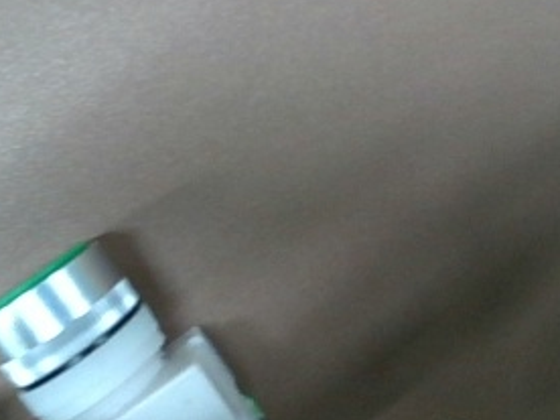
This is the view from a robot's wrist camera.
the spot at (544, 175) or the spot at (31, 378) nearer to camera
spot at (31, 378)
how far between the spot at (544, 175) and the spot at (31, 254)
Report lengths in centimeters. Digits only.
11.0
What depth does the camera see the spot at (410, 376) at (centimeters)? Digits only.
17.2
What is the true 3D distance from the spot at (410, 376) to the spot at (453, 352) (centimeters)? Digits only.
1.1
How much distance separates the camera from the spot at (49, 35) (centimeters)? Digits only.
15.6
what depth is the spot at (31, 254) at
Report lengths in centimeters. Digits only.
16.0
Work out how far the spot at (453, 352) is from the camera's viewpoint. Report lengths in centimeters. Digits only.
17.3
